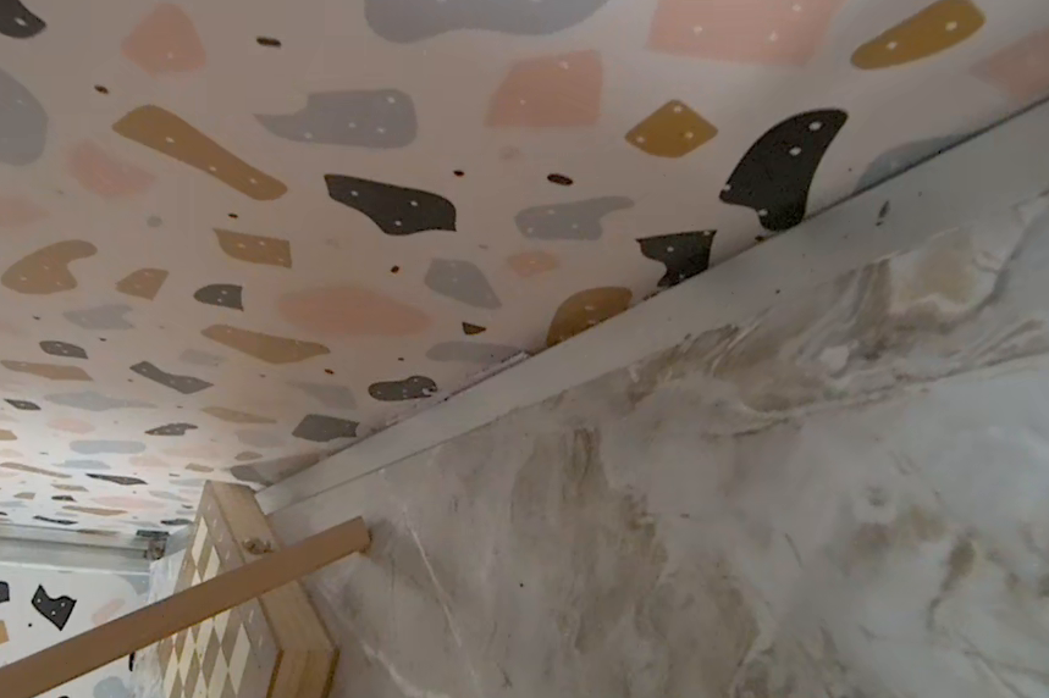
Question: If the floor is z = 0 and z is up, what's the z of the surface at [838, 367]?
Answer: ~0.0 cm

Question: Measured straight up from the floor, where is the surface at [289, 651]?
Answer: ~2.7 cm

